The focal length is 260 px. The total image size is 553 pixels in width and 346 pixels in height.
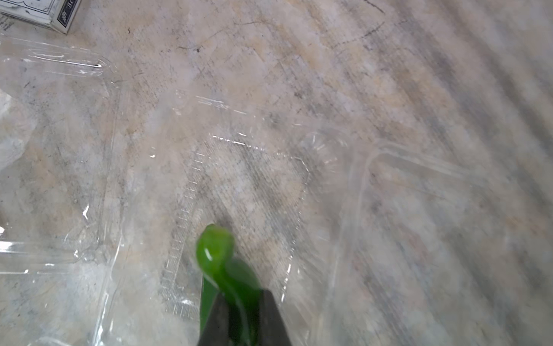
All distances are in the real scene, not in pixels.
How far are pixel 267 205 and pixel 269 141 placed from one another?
5.1 cm

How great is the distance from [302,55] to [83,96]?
20.2 cm

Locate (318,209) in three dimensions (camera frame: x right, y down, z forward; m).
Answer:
(0.032, 0.028, 0.218)

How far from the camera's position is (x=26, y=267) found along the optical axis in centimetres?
18.7

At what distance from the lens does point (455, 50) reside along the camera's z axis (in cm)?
24.8

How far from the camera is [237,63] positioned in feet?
0.743

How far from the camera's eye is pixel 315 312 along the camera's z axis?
0.683 feet

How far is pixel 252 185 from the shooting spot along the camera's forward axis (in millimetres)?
215

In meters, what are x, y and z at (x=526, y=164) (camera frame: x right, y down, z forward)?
(0.201, -0.007, 0.240)

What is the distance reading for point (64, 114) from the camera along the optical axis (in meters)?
0.204

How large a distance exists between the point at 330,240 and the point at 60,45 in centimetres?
29.4

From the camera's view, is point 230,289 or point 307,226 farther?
point 307,226

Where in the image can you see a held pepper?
(214, 250)

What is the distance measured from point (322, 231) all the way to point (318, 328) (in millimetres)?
68

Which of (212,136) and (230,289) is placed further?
(212,136)

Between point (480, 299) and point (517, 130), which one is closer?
point (480, 299)

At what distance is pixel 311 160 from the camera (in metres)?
0.222

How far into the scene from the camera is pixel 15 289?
7.26 inches
